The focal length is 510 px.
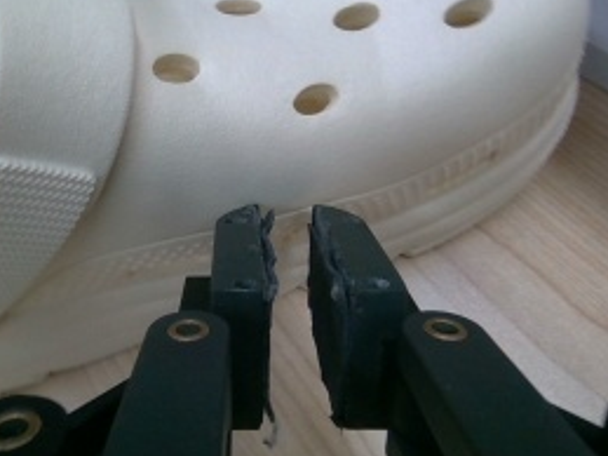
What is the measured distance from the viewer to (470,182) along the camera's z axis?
0.131 meters

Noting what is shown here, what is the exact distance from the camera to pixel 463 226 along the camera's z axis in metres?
0.151

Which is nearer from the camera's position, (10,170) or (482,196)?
(10,170)

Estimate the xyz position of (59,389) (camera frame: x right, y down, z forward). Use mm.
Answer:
(-68, 45, 136)

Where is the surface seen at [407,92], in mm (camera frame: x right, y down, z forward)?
(19, -25, 97)

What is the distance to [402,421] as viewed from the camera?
7.6 cm

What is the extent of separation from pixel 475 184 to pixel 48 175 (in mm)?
101

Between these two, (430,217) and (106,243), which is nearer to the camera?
(106,243)

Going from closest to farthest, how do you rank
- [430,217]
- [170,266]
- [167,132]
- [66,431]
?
[66,431], [167,132], [170,266], [430,217]

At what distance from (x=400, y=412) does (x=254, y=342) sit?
24 mm

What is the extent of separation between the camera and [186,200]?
0.300 feet

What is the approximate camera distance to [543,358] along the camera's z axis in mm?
140

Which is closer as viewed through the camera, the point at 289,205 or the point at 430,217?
the point at 289,205

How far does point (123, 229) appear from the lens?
0.092 metres

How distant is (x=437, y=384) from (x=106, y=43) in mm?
66

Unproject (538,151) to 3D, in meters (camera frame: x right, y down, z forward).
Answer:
(0.065, -0.021, 0.151)

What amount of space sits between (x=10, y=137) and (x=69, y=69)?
0.013m

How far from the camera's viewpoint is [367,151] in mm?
99

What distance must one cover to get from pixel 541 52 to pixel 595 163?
6.6cm

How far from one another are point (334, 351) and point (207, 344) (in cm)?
2.5

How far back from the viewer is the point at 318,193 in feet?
0.335

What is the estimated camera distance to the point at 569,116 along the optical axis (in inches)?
6.23

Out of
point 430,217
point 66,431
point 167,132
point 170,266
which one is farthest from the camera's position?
point 430,217
